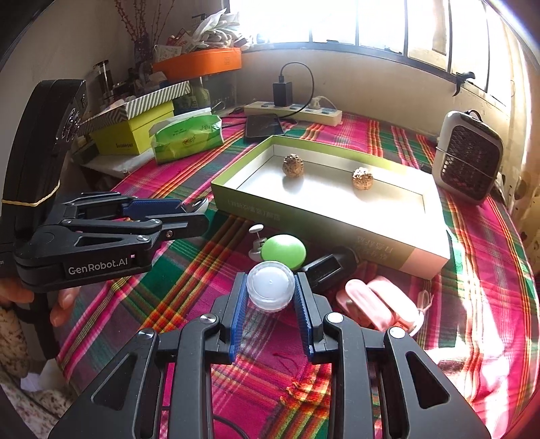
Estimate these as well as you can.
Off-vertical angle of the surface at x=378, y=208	89 degrees
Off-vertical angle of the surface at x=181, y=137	47 degrees
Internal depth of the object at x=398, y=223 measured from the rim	1.3 inches
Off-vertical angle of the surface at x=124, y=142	0 degrees
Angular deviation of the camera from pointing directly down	46 degrees
